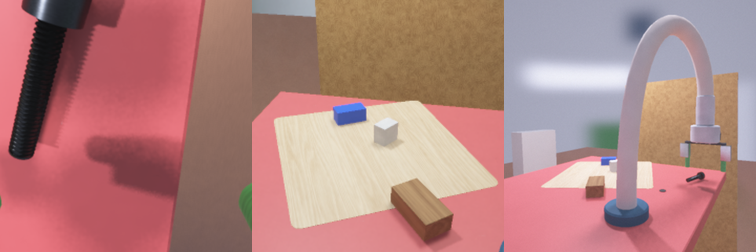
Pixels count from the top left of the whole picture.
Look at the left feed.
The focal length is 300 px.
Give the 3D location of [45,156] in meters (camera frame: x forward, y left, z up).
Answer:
(0.150, 0.041, -0.016)

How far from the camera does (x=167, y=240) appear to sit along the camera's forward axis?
0.179m

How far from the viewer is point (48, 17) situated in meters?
0.097

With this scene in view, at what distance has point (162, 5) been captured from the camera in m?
0.117

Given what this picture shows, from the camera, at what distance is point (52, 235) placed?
0.581ft

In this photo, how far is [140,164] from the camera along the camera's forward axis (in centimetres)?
15.2

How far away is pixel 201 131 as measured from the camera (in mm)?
1115

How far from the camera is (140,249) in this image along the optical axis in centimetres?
18.3

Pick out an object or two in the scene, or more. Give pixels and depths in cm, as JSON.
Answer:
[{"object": "bolt", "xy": [44, 52], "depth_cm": 10.8}]

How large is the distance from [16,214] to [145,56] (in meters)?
0.116

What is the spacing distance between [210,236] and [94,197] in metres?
1.369

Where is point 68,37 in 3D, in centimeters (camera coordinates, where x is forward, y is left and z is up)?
(12.2, 2.4, 3.6)

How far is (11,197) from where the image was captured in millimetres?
162
